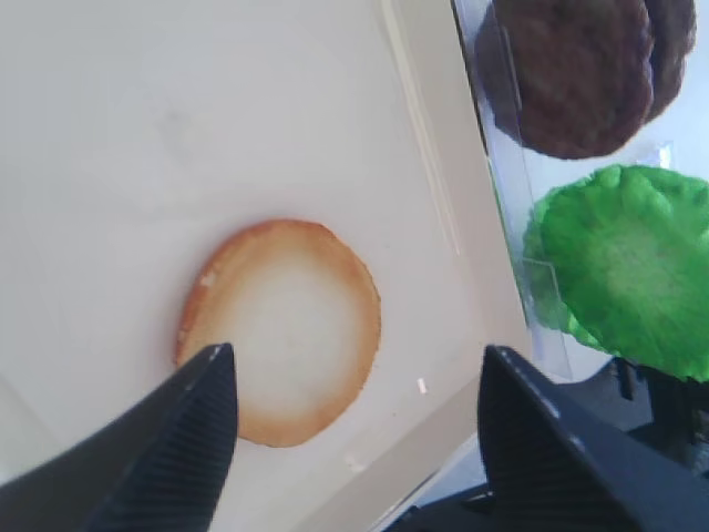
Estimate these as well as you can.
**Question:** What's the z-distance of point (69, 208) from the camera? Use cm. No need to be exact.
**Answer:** 19

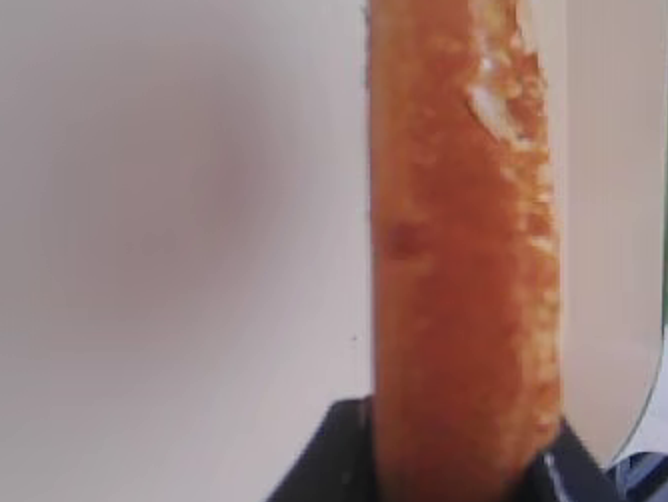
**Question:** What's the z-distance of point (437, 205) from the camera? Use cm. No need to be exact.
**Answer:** 9

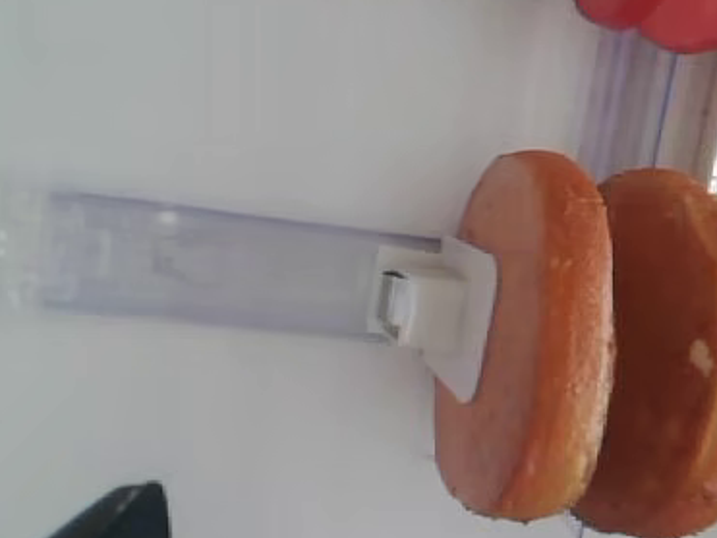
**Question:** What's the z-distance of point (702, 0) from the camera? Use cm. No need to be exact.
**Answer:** 23

